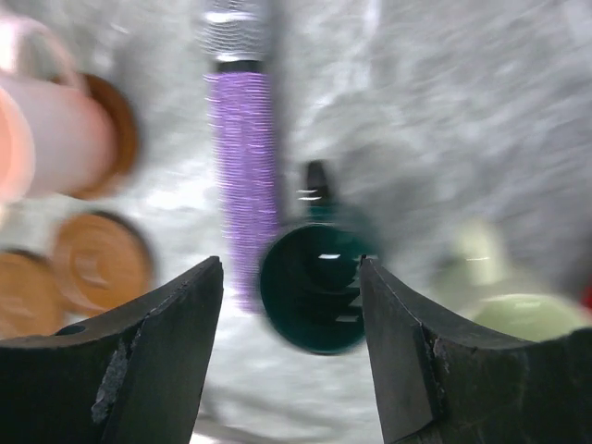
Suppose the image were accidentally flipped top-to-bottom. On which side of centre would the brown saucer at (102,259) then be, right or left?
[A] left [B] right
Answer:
[A]
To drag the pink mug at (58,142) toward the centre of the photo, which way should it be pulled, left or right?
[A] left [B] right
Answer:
[B]
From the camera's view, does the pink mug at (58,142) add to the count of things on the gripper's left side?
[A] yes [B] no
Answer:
[A]
